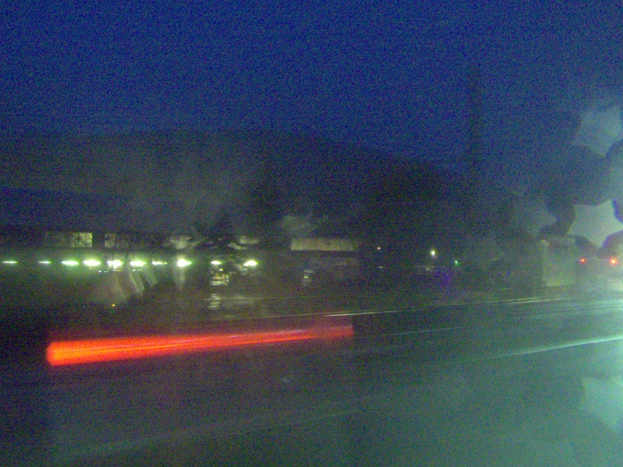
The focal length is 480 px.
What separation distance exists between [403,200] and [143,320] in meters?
59.8

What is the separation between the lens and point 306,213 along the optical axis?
2.74 meters

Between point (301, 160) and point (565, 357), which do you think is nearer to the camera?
point (301, 160)

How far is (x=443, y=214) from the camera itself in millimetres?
61091

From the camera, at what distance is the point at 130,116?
6.44 feet

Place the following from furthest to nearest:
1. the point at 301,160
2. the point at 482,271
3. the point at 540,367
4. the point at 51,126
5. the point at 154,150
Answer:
the point at 482,271 > the point at 540,367 > the point at 301,160 > the point at 154,150 > the point at 51,126

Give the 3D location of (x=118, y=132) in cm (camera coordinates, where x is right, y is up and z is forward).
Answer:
(-84, 42, 203)

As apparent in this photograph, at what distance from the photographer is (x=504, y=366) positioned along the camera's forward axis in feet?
24.7

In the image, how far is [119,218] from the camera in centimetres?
201

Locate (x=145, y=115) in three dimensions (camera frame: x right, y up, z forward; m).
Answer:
(-0.74, 0.51, 2.10)

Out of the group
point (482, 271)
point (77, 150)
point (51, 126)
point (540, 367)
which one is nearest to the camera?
point (51, 126)

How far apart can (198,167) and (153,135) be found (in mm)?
244

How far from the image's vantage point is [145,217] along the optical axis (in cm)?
212

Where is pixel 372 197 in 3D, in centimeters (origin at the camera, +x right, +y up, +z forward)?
(729, 426, 6067)

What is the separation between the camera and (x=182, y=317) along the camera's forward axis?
105 inches

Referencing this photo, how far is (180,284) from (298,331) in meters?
0.65

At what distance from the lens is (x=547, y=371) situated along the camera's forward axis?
7352mm

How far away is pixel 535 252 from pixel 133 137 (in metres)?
84.2

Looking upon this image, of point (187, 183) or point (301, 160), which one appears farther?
point (301, 160)

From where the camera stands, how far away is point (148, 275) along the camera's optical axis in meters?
2.11

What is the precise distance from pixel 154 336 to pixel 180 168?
110 centimetres

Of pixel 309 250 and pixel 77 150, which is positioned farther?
pixel 309 250

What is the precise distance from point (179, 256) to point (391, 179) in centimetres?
6054
